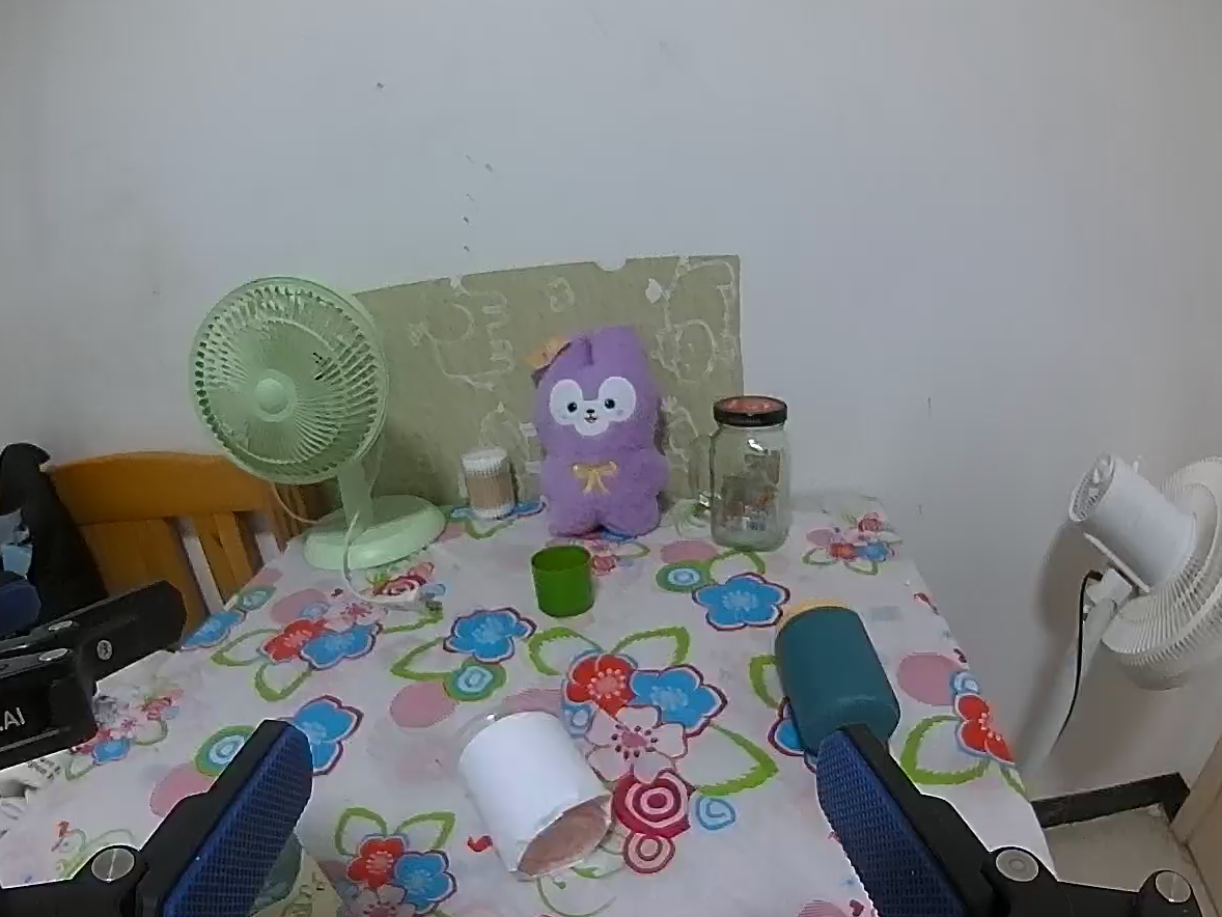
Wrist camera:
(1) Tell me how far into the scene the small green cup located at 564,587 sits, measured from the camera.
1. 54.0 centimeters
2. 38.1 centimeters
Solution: 1.
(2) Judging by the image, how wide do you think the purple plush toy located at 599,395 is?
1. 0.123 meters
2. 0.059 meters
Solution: 1.
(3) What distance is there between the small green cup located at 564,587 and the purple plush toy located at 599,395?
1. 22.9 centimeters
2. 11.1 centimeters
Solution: 1.
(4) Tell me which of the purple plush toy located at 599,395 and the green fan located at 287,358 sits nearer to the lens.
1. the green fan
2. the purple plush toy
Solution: 1.
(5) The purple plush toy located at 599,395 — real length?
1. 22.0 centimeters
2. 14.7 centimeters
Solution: 1.
